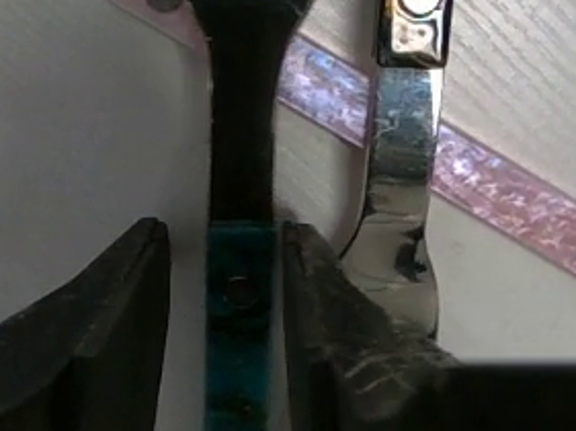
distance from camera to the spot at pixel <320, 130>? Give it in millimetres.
145 millimetres or so.
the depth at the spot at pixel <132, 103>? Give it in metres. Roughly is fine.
Approximately 0.14 metres.
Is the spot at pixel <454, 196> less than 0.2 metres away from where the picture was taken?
Yes
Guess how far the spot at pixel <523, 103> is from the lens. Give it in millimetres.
Roughly 148 millimetres.
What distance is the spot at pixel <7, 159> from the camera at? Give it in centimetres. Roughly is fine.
14 centimetres from the camera.
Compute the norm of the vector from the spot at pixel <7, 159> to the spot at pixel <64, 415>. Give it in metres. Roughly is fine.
Approximately 0.08 metres.
